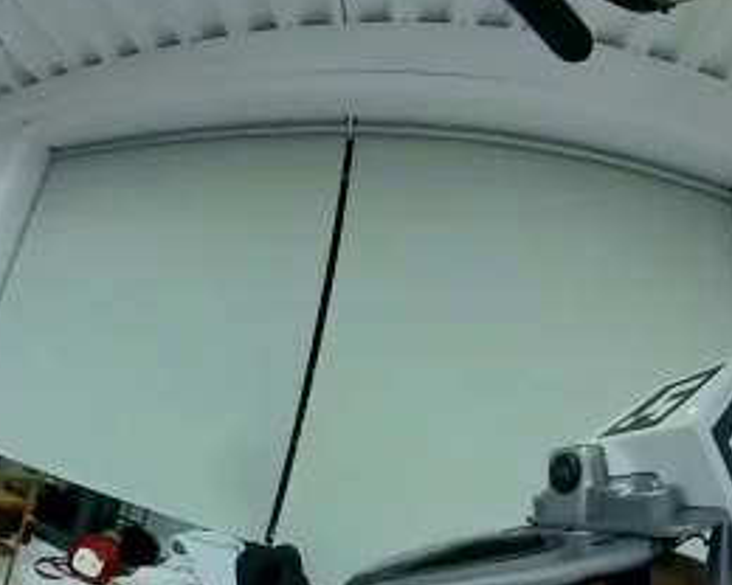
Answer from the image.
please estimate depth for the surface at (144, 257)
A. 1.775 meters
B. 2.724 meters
A.
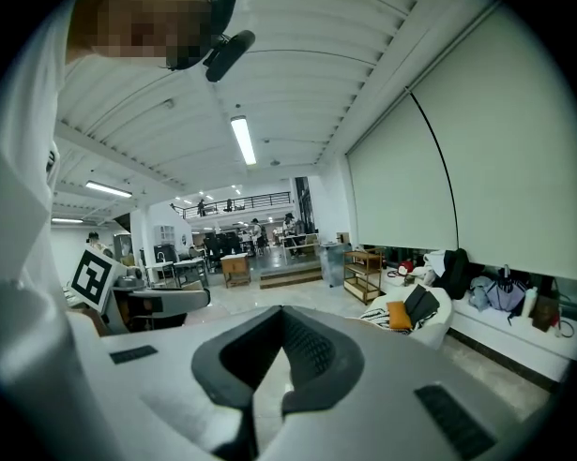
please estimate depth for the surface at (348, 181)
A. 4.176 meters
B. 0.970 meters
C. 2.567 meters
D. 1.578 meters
C.
